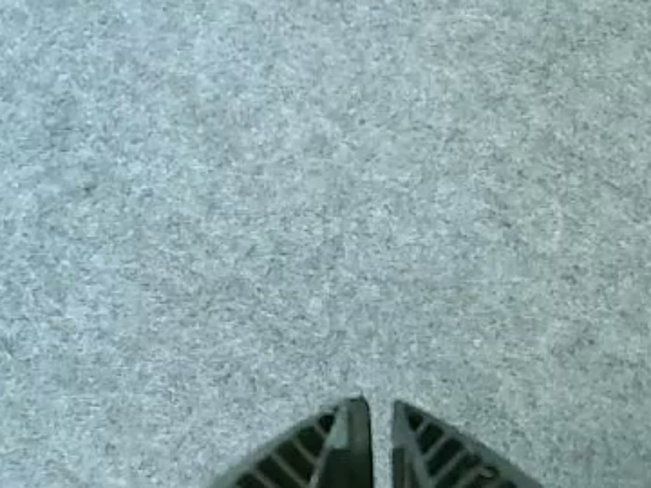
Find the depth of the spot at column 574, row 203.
31.8 cm.
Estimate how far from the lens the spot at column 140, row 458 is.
29.2 cm.
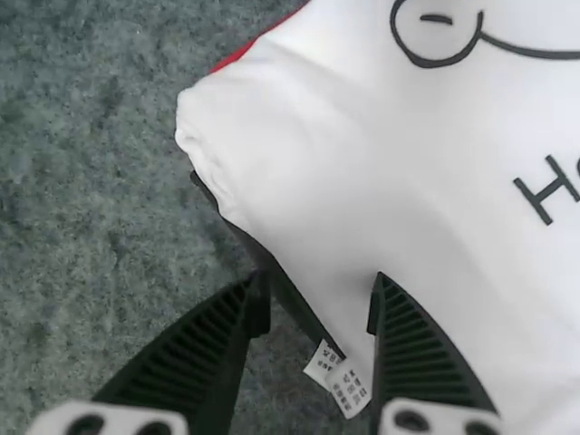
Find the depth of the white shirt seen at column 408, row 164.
13.9 cm.
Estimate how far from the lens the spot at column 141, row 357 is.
8.9 cm.
